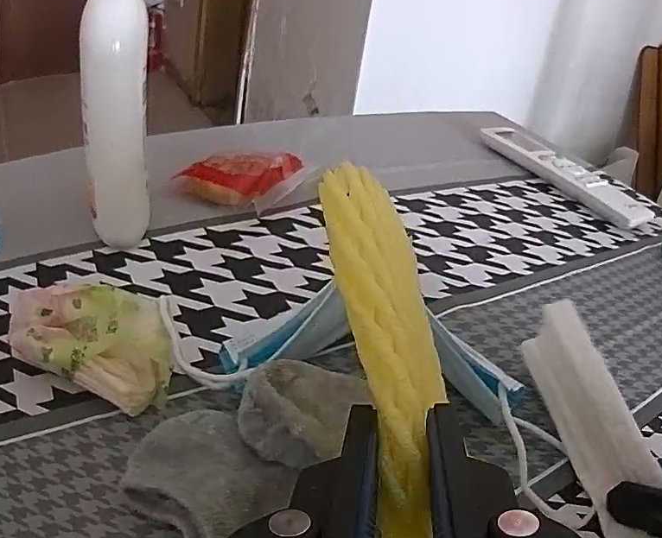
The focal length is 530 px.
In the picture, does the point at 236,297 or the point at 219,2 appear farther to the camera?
the point at 219,2

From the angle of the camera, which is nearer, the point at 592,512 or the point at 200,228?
the point at 592,512

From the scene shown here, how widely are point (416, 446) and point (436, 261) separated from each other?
0.223 metres

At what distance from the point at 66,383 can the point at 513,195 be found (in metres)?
0.360

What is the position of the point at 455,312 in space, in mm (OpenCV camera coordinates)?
(67, 24, 283)

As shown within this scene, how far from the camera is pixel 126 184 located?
280 mm

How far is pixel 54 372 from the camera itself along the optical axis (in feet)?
0.660

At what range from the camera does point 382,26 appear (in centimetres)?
129.3

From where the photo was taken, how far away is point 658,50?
1.858m

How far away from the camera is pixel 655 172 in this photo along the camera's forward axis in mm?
2037

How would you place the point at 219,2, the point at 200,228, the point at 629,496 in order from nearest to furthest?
the point at 629,496
the point at 200,228
the point at 219,2

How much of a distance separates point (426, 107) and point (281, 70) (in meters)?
0.563

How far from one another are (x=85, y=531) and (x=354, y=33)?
1.384 meters

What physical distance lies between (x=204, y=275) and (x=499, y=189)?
0.864 ft

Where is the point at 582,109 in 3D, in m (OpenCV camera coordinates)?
(0.972, -0.640, 1.857)

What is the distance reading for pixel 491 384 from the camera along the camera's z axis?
0.204 metres

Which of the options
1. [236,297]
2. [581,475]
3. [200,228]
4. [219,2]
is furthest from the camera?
[219,2]

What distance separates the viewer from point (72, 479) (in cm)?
17.4

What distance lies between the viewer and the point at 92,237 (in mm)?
306

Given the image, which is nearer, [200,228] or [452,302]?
[452,302]

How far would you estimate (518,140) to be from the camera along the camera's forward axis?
507 mm

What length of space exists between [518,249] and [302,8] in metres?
1.482

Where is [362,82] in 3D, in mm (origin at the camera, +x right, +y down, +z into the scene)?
(76, -501, 1368)
